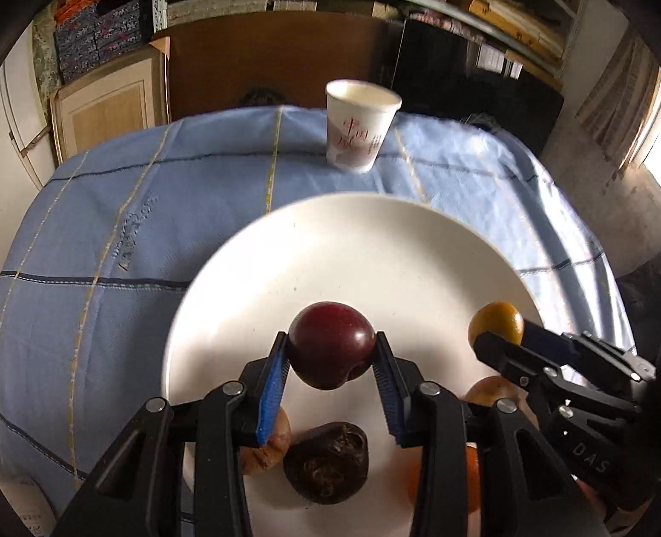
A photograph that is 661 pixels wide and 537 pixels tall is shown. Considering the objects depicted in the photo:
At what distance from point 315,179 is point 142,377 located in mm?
230

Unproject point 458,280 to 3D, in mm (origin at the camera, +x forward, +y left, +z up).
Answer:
(192, -102, -9)

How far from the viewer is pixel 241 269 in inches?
6.03

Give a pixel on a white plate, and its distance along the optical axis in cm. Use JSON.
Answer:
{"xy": [376, 232], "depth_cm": 19.6}

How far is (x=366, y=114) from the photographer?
7.91 inches

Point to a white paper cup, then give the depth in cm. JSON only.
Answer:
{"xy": [359, 124], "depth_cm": 21.0}

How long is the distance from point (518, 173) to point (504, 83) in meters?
0.886

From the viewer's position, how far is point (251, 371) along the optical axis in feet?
0.295

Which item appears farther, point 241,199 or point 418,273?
point 241,199

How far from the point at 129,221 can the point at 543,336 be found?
345mm

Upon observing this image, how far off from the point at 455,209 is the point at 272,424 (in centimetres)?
26.5

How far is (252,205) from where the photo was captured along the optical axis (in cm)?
22.1

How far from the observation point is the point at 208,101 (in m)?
0.803

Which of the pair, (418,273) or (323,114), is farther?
(323,114)

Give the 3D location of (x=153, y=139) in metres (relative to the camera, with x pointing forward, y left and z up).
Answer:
(0.268, 0.243, 0.181)

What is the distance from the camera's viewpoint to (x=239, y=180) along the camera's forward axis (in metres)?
0.237

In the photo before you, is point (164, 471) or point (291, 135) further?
point (291, 135)

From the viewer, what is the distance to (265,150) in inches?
10.57

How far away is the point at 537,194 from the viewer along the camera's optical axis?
299 mm

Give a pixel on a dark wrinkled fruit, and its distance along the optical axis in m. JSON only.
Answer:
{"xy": [328, 463], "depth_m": 0.099}

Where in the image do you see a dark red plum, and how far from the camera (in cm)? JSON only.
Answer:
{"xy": [331, 343], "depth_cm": 10.0}
